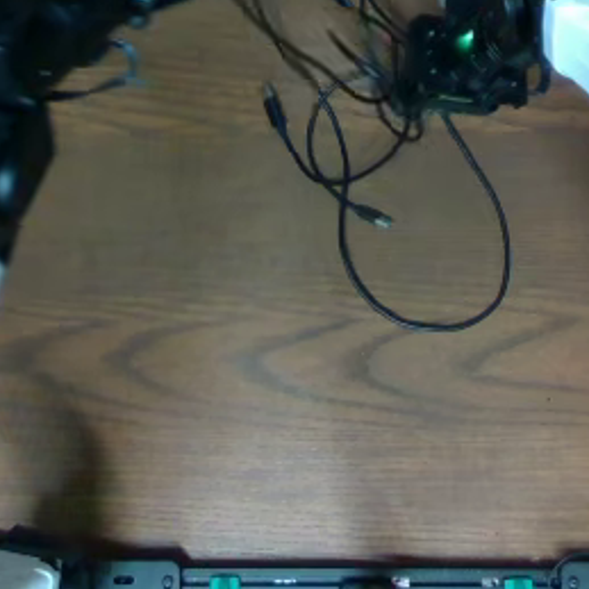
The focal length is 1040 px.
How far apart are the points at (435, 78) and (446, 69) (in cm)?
1.4
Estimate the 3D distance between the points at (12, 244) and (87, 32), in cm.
11.4
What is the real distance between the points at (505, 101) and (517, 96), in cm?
1.2
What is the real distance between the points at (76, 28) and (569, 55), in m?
0.306
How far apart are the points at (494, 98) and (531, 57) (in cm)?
8.0
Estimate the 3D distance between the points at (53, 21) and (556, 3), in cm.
30.8
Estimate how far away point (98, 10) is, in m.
0.521
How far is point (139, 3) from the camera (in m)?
0.553
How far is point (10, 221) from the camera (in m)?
0.469
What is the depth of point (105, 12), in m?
0.525
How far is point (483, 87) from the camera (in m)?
0.809
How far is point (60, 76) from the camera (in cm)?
51.3
